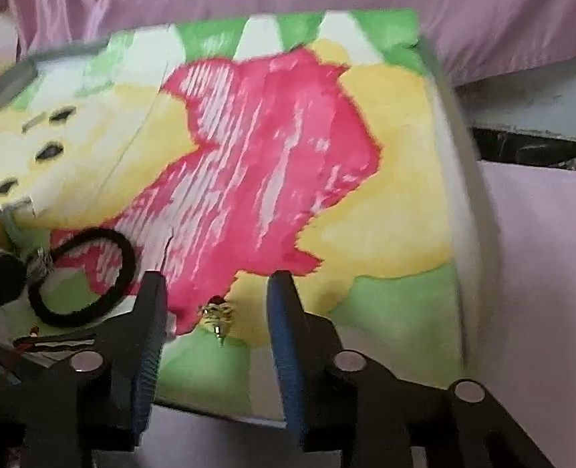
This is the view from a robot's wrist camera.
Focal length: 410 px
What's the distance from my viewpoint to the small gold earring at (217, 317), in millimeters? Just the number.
154

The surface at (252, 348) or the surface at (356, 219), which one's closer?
surface at (252, 348)

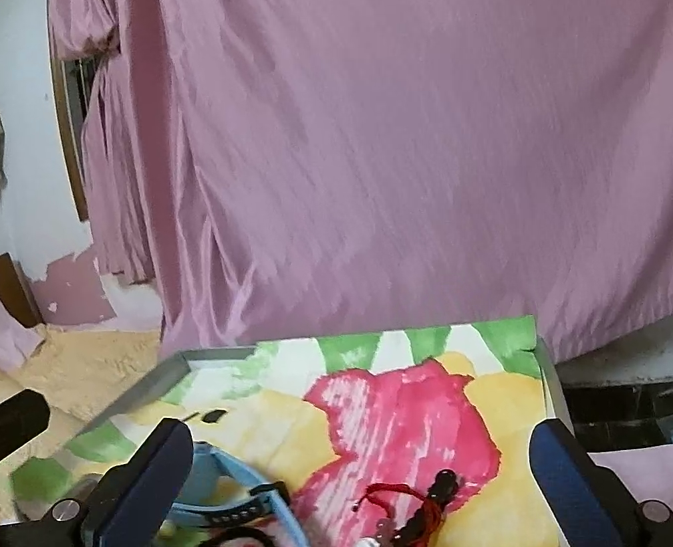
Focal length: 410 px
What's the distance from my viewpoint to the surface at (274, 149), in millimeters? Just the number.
938

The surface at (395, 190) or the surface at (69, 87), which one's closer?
surface at (395, 190)

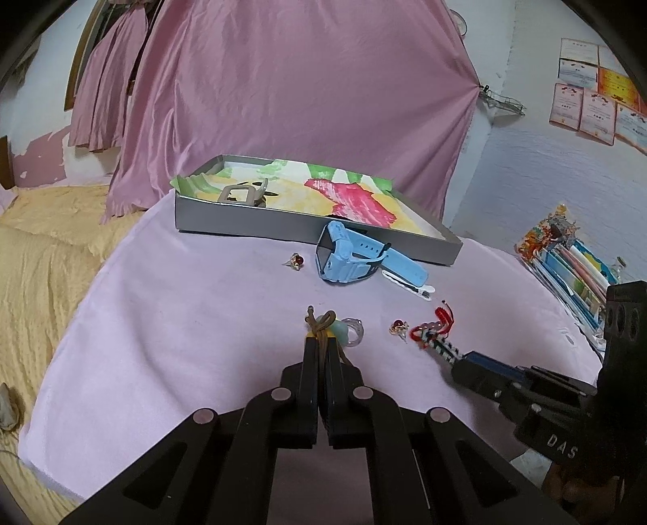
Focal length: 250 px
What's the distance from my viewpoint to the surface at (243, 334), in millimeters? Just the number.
147

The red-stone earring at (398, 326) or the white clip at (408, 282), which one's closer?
red-stone earring

